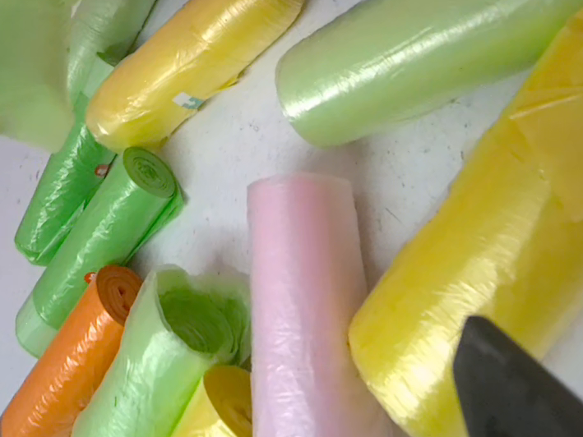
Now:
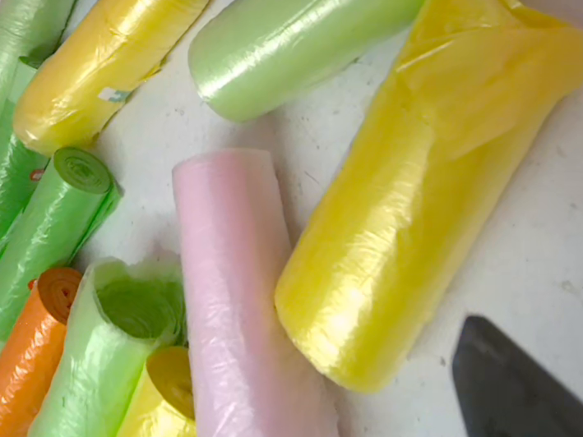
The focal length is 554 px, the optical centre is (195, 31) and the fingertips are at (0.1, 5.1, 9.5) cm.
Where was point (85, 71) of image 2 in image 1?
[164, 73]
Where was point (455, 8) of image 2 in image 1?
out of view
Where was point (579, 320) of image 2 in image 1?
out of view
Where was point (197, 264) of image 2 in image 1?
[268, 286]
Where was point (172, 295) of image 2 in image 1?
[231, 312]
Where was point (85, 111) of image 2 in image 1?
[158, 113]
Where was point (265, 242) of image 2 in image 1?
[340, 275]
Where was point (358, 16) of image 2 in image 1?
[467, 55]
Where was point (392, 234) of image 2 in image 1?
[491, 289]
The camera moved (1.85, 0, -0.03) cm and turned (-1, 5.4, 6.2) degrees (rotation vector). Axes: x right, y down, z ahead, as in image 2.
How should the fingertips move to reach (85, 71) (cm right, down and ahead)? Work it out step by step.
Same point in image 1: (164, 73)
Lens distortion: small
Without the rotation = (164, 73) rotated by (1, -5.4, -6.2) degrees = (116, 70)
Shift in x = 116 - 85 = 31 px
Pixels from centre = 116 - 195 = -79 px
Depth = (focal length × move right - pixels from centre × move ahead) / shift = (554 × 1.85 - (-79) × (-0.03)) / 31 = (1024.9 - 2.37) / 31 = 1022.53 / 31 = 33.0 cm
Right of the camera ≈ -6.5 cm
Down from the camera ≈ 2.2 cm
Offset = (right, down, depth) - fingertips = (-6.5, 2.2, 33.0) - (0.1, 5.1, 9.5) = (-6.6, -2.9, 23.5) cm
Would the fingertips close on that exact spot? no
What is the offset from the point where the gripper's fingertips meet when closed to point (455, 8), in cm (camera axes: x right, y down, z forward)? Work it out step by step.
Same point in image 1: out of view, so can't triangulate
Estimated depth ≈ 18.7 cm
Right of the camera = (x - centre x) × depth / focal length = (455 - 195) × 18.7 / 554 = 8.8 cm
Down from the camera = (y - centre y) × depth / focal length = (8 - 31) × 18.7 / 554 = -0.8 cm
Offset = (right, down, depth) - fingertips = (8.8, -0.8, 18.7) - (0.1, 5.1, 9.5) = (8.7, -5.9, 9.2) cm
Would the fingertips close on that exact spot? no
